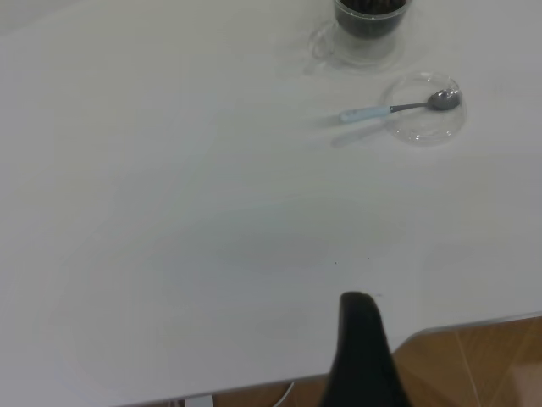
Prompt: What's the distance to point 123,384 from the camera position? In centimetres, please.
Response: 45.0

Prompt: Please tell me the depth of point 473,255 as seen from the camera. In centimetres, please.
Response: 49.0

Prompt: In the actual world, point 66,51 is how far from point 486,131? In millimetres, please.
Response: 480

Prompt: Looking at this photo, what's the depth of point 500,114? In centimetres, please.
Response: 55.5

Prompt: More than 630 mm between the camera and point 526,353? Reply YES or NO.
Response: YES

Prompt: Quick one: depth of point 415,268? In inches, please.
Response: 19.1

